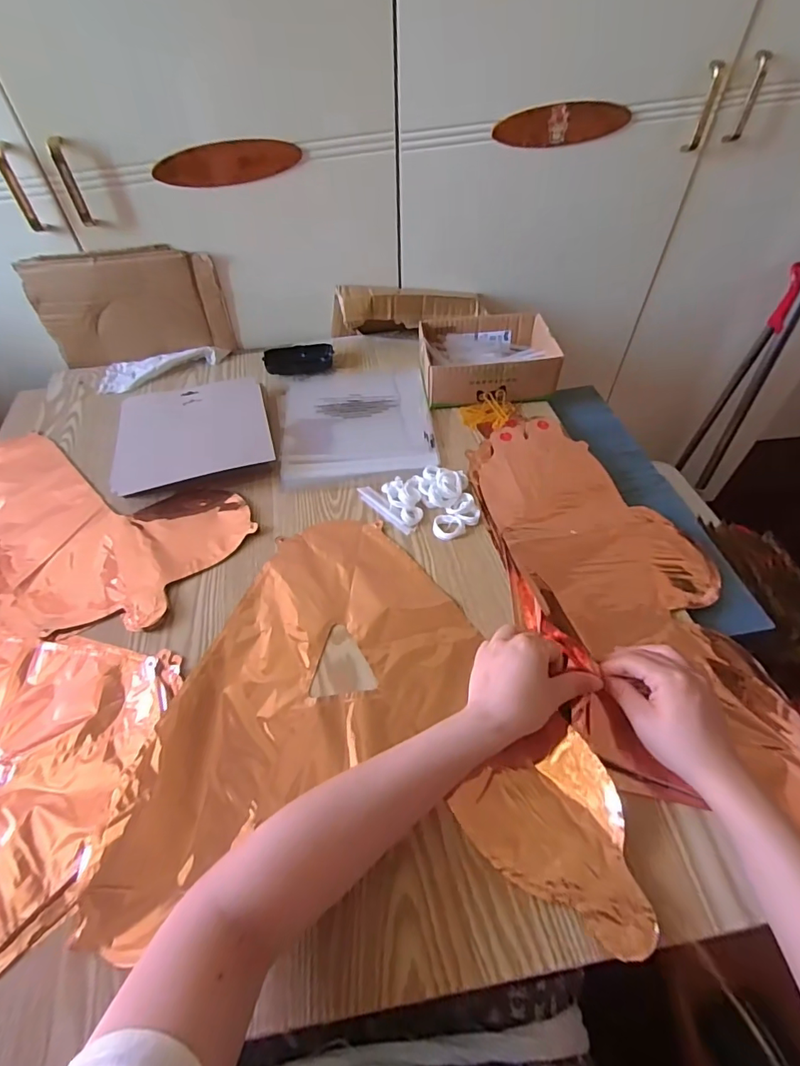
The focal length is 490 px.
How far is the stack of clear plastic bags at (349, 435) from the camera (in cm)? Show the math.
Endpoints: (280, 443), (435, 442)
Physical span ~ 22.3 cm
Span in pixels = sqrt((435 - 280)**2 + (443 - 442)**2) = 155 px
Distance = focal length * physical span / span in pixels = 490 * 22.3 / 155 = 70.5 cm
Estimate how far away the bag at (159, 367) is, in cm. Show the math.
Endpoints: (97, 386), (225, 354)
Physical span ~ 21.2 cm
Span in pixels = sqrt((225 - 97)**2 + (386 - 354)**2) = 132 px
Distance = focal length * physical span / span in pixels = 490 * 21.2 / 132 = 78.7 cm
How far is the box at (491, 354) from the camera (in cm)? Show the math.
Endpoints: (421, 365), (564, 354)
Physical span ~ 20.9 cm
Span in pixels = sqrt((564 - 421)**2 + (365 - 354)**2) = 143 px
Distance = focal length * physical span / span in pixels = 490 * 20.9 / 143 = 71.6 cm
